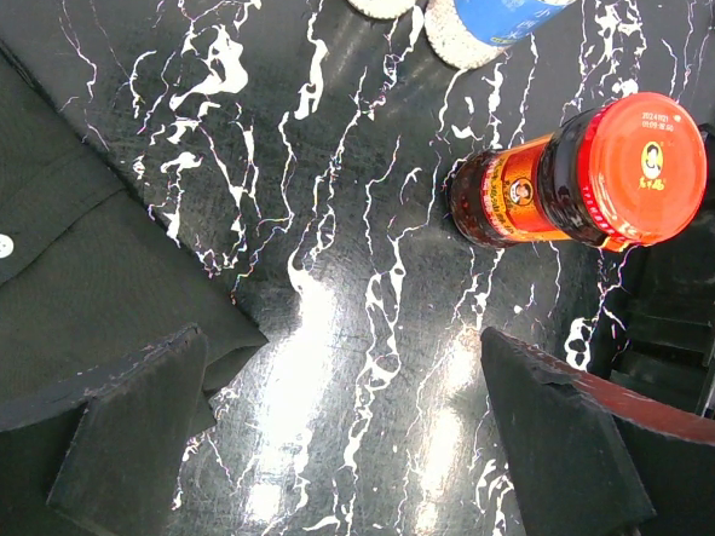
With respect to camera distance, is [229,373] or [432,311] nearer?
[229,373]

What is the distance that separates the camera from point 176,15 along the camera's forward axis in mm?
274

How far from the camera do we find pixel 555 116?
35.1 centimetres

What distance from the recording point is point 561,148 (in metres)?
0.21

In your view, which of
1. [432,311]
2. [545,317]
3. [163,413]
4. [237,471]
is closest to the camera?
[163,413]

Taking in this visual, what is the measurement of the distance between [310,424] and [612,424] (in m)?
0.25

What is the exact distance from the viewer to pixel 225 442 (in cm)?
28.8

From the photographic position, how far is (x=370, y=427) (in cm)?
31.5

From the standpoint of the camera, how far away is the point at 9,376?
0.23 meters

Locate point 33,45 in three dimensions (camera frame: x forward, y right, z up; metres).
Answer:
(0.254, -0.176, 0.121)

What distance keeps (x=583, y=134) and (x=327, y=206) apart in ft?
0.51

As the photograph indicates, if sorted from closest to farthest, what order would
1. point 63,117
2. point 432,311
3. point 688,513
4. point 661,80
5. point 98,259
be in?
1. point 688,513
2. point 98,259
3. point 63,117
4. point 432,311
5. point 661,80

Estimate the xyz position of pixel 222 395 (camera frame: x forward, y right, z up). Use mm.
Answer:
(287, -83, -78)

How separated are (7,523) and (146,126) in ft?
0.82

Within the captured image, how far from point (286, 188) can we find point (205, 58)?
0.292 feet

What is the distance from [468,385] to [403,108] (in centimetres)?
19.7

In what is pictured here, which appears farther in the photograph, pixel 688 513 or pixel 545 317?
pixel 545 317

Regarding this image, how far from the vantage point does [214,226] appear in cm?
28.3

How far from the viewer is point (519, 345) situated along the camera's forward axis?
0.12 m

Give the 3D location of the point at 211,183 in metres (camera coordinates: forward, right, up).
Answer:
(0.282, -0.088, 0.051)

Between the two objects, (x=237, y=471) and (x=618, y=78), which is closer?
(x=237, y=471)

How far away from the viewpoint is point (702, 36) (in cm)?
38.9

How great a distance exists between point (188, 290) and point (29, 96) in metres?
0.12
